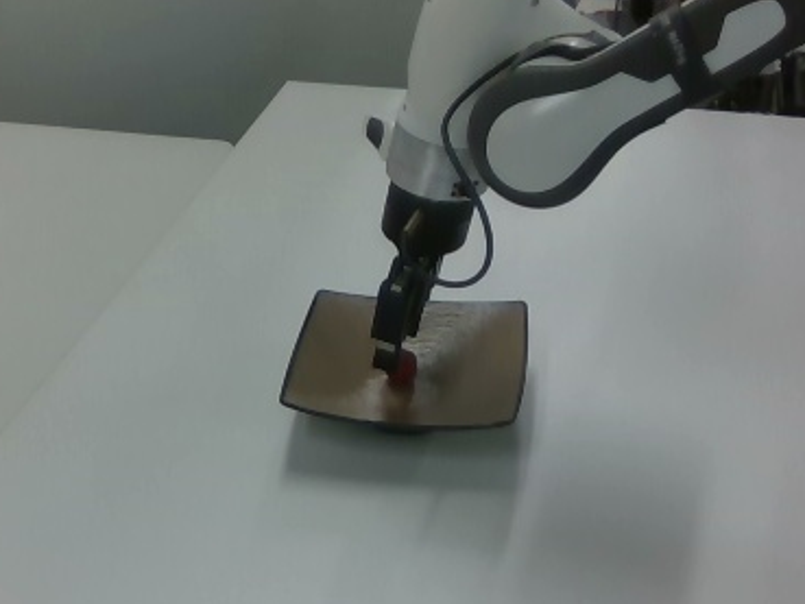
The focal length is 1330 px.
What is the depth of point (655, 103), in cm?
90.4
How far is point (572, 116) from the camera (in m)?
0.921
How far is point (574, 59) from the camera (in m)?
0.963
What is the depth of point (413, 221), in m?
1.113
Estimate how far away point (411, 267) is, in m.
1.138
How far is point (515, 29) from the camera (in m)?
1.004
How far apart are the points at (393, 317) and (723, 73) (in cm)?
34.3
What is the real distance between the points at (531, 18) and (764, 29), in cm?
18.9
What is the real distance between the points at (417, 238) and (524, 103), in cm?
20.4
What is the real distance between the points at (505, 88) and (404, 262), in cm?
22.0
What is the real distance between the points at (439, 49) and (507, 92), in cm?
10.0
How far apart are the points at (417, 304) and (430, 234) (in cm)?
7.1
